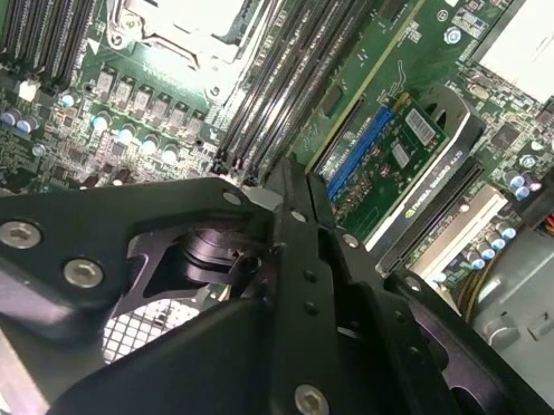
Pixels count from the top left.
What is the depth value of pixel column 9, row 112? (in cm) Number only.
23.9
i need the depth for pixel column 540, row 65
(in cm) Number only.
21.8
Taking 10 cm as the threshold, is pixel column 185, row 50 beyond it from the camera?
yes
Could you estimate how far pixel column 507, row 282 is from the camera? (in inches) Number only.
10.9
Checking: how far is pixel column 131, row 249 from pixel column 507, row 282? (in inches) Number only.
10.2
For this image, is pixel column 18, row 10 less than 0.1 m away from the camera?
no
